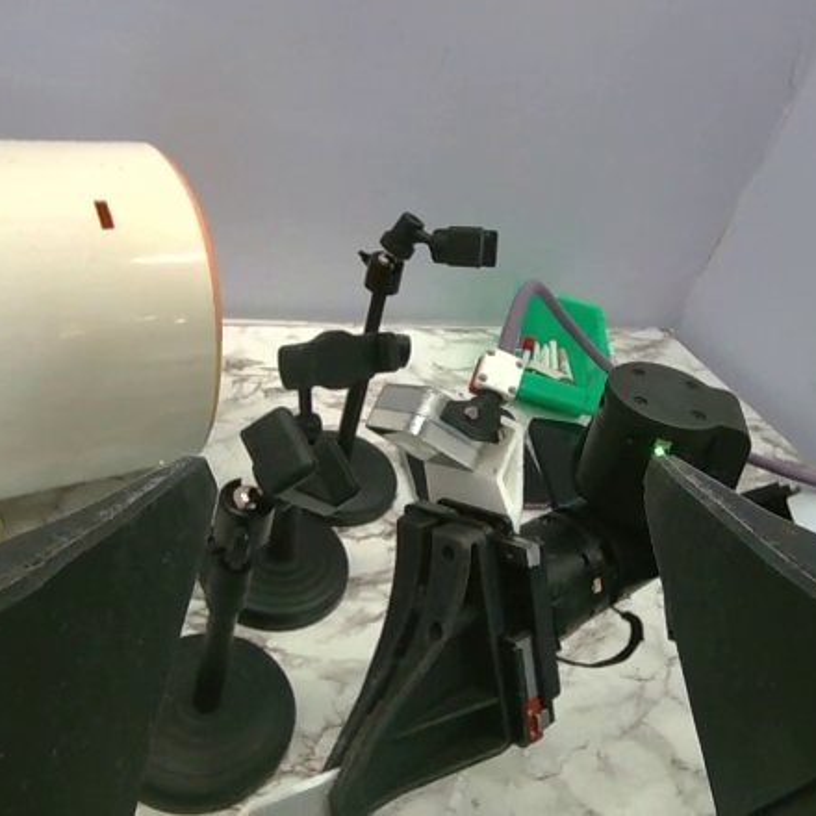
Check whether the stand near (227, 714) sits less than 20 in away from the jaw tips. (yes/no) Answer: Yes.
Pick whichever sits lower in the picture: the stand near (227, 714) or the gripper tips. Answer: The stand near (227, 714).
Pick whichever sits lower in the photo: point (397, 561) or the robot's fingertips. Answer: Point (397, 561).
